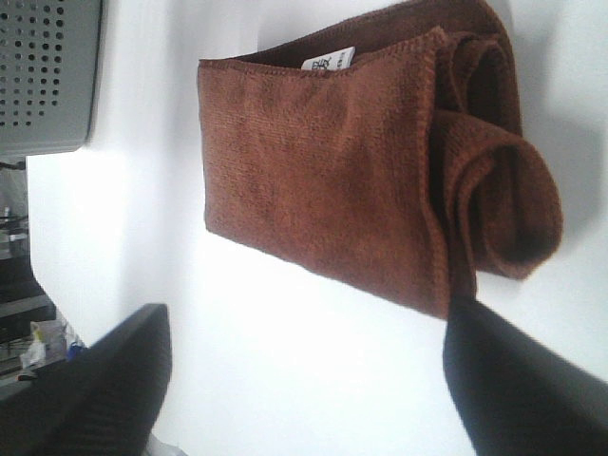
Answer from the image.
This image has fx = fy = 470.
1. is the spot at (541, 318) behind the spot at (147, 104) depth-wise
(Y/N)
N.
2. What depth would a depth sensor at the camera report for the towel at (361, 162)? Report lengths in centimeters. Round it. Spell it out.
Seventeen centimetres.
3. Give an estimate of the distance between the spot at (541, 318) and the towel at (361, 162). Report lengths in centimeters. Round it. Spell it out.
Ten centimetres.
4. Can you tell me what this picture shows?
A brown cloth with a small white tag lies on a white surface, with part of a grey perforated object at the upper left and the dark, blurry tips of a gripper at the bottom.
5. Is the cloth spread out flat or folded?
It is folded, with a loose loop at one end.
